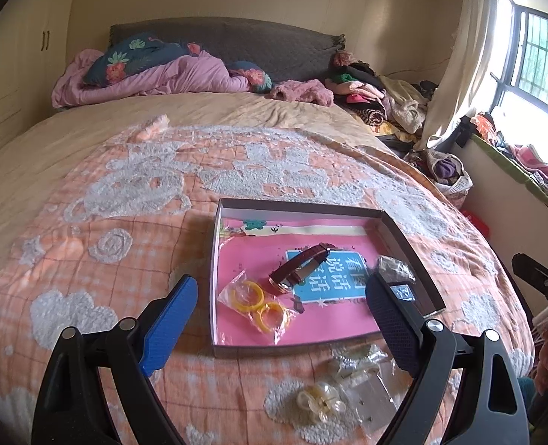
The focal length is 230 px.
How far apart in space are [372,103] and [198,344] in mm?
1740

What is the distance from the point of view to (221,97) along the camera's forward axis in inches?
44.17

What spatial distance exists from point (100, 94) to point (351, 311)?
1.544 m

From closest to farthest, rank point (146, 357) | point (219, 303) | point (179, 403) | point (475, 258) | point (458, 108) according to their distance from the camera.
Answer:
point (146, 357) → point (179, 403) → point (219, 303) → point (475, 258) → point (458, 108)

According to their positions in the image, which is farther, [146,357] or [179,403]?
[179,403]

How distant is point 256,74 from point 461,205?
169.5 cm

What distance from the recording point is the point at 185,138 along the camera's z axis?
595 mm

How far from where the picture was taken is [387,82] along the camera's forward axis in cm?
152.3

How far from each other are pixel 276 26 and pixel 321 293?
83.41 inches

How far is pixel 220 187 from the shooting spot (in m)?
0.427

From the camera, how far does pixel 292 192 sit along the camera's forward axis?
1.516 ft

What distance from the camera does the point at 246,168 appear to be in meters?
0.503

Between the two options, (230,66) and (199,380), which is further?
(230,66)

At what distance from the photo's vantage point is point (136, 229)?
303 mm

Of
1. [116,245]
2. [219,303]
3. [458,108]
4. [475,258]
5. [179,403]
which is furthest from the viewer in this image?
[458,108]

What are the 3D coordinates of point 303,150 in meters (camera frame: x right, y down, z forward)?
(0.085, -0.211, 0.653)

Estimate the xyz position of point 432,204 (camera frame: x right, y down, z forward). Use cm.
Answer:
(43.8, -4.7, 53.2)

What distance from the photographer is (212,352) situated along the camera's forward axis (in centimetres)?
20.3

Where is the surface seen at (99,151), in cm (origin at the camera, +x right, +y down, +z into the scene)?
(-47.5, -18.8, 47.4)

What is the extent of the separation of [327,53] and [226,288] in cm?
209.8

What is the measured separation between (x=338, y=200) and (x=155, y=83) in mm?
1280

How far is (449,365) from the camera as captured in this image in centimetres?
4.5

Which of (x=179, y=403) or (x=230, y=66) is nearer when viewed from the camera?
(x=179, y=403)
